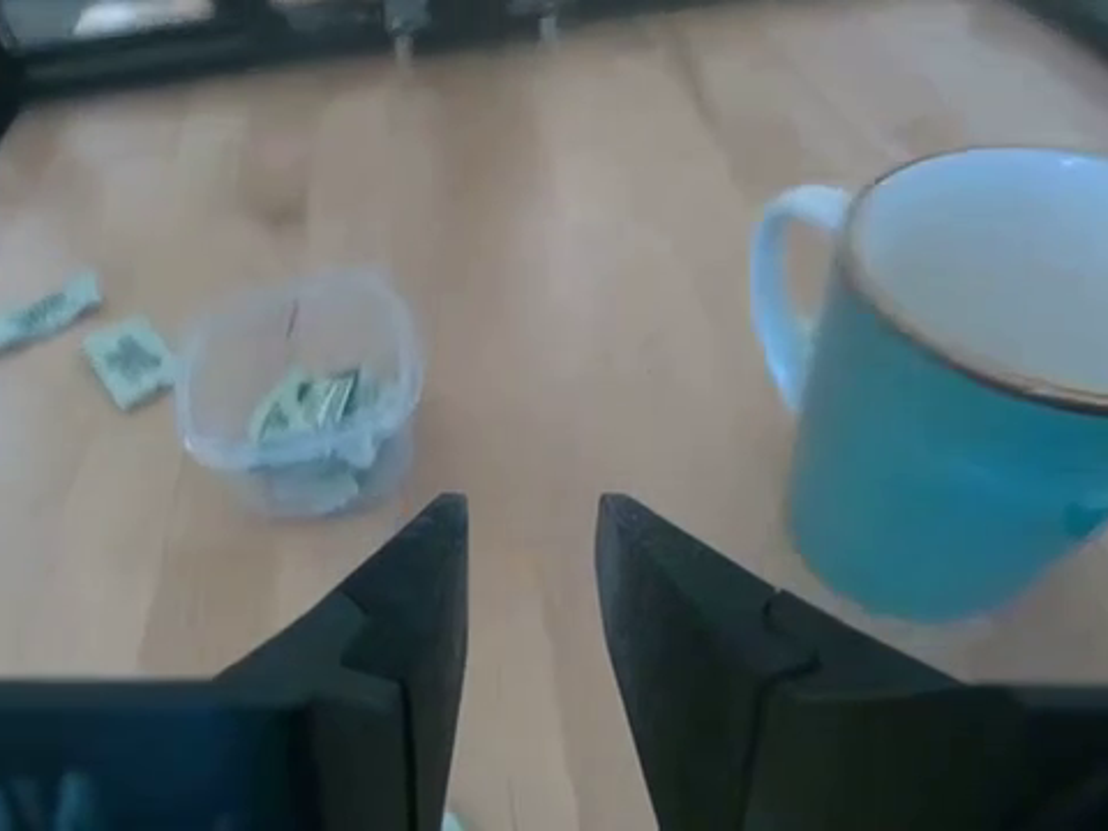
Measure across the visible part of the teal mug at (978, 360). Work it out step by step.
True size ≈ 13.5 cm
Endpoints: (978, 151), (978, 612)
Apparent size = 612 − 151 = 461 px
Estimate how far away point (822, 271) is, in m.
0.350
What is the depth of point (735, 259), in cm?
36.1
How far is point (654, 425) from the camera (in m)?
0.301
